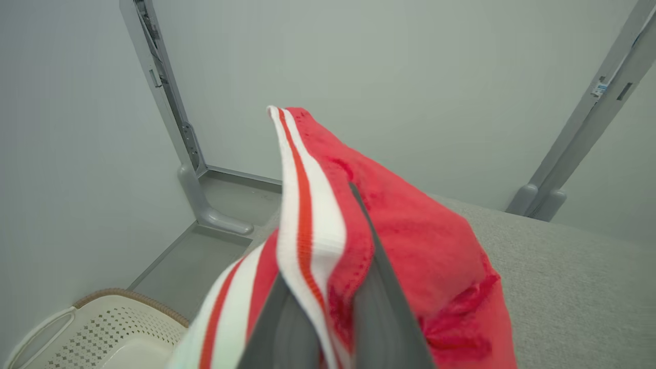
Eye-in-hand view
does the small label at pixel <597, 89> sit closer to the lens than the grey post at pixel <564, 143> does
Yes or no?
yes
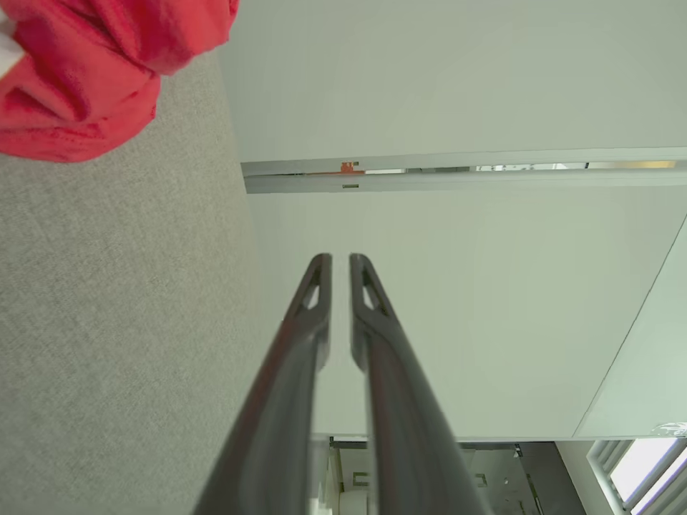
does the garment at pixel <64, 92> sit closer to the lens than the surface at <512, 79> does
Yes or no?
yes
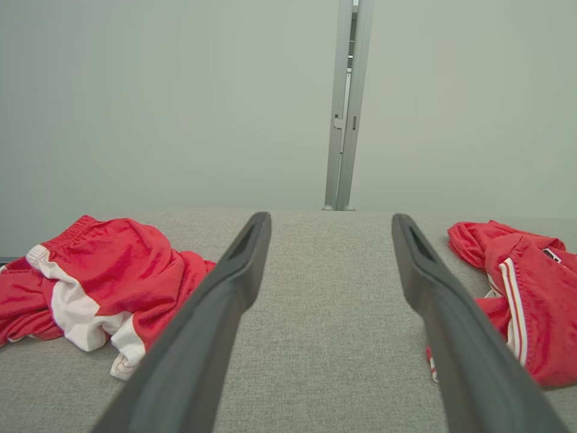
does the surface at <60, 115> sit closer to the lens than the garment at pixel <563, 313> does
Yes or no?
no
